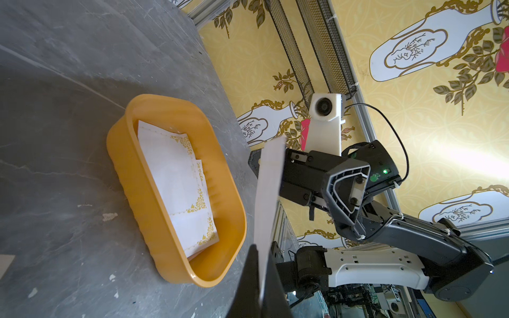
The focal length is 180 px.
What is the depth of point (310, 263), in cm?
41.1
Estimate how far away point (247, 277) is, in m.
0.071
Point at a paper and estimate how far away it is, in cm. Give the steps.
Location: (175, 168)
Endpoints: (160, 128), (208, 246)
Apparent span = √((208 - 160)² + (246 - 128)²) = 127 px
True span ≈ 19.7 cm
Distance from the camera = focal length · true span / apparent span = 180 · 19.7 / 127 = 27.9 cm
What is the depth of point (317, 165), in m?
0.206
